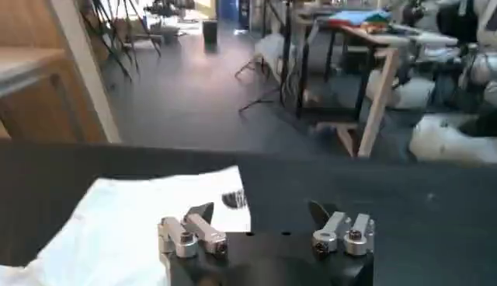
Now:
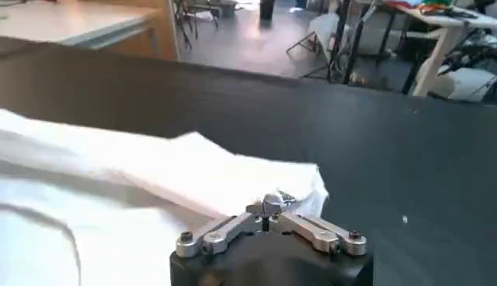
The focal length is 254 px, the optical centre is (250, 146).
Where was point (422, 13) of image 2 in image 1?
[368, 33]
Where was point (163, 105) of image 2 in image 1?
out of view
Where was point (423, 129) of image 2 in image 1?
[466, 247]
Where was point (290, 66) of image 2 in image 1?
[239, 91]
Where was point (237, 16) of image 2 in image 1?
[180, 43]
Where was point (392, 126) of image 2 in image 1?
[416, 249]
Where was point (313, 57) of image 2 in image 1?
[262, 80]
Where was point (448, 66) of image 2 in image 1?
[397, 81]
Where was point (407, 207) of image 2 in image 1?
out of view
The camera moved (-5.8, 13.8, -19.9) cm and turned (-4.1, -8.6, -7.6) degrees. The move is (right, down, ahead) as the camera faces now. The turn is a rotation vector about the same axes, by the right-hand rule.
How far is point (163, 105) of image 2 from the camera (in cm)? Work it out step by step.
In image 1: out of view, so can't triangulate
Estimated depth ~ 44.9 cm
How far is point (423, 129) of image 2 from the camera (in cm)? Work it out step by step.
In image 1: (466, 247)
Lens distortion: small
Corrected for the turn = (466, 247) rotated by (4.1, 8.6, 7.6) degrees = (516, 273)
Shift in y = 273 - 129 = 144 px
Pixels from centre = 273 - 146 = 127 px
Depth = (focal length * move down - pixels from centre * move ahead) / shift = (254 * 13.8 - 127 * (-19.9)) / 144 = (3505.2 - (-2527.3)) / 144 = 6032.5 / 144 = 41.9 cm
